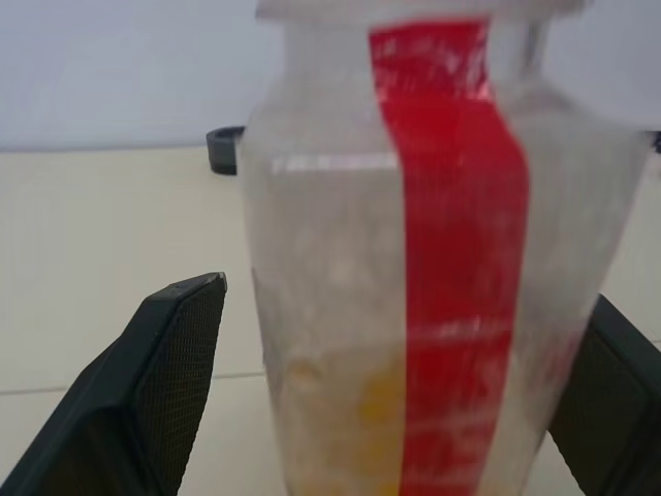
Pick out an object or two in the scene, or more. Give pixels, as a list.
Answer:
- red label strip [454,258]

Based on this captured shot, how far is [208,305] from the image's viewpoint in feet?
0.276

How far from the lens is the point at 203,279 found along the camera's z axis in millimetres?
87

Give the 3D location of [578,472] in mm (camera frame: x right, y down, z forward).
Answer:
(43, 38, 71)

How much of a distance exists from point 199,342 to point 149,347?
0.054 ft

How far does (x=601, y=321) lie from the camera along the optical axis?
0.228ft

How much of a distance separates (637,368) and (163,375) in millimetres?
73

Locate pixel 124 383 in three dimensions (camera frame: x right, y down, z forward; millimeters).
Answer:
(-29, 19, 57)

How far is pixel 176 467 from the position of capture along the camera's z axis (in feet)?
0.220

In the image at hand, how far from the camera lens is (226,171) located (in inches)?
16.01

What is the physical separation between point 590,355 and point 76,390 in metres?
0.082

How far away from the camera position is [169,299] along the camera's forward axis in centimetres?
7.3

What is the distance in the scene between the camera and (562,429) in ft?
0.244

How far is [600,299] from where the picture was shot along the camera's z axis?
76mm
